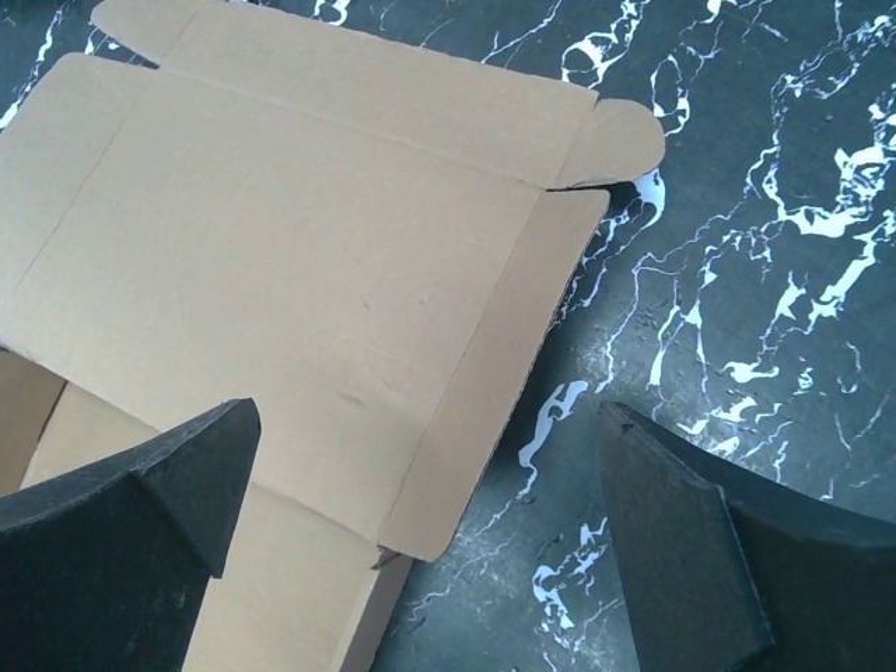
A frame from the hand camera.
Give the horizontal offset in the image from the fingertips to the box at (276, 220). Use centimetres. -> Left 8.0 cm.
how far in front of the tool tip is the box at (276, 220), along the approach
Use centimetres. -> 16.5 cm.
